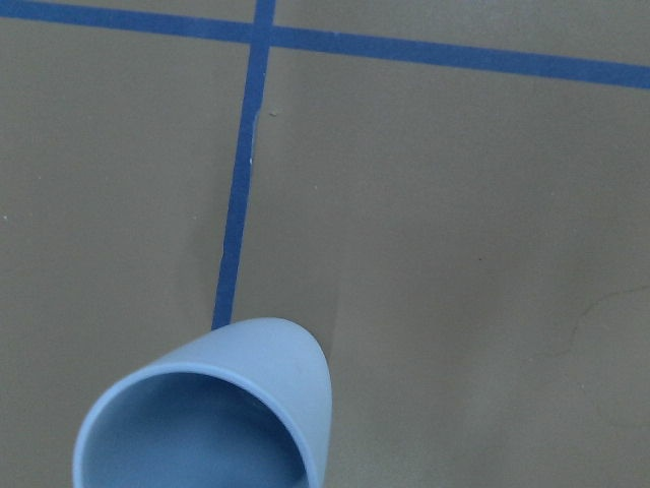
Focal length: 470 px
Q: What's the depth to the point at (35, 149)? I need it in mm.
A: 256 millimetres
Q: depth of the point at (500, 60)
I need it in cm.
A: 21.8 centimetres
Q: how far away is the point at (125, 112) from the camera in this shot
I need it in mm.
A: 247 millimetres
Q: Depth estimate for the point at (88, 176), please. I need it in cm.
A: 25.3 centimetres
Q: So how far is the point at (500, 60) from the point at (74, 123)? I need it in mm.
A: 220 millimetres
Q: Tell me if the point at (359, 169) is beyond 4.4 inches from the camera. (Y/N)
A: Y
